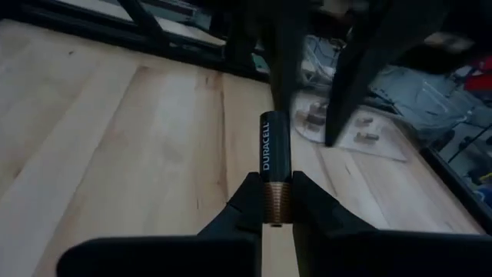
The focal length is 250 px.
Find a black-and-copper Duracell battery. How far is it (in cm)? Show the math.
Position in the image: (275, 171)
Edges: (275, 111), (275, 225)
Size in the image = 225 − 111 = 114 px
Real size ≈ 4.9 cm
Distance = focal length × real size / size in the image = 250 × 4.9 / 114 = 10.7 cm
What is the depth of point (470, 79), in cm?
330.8
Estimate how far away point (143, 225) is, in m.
0.21
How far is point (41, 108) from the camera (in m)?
0.27
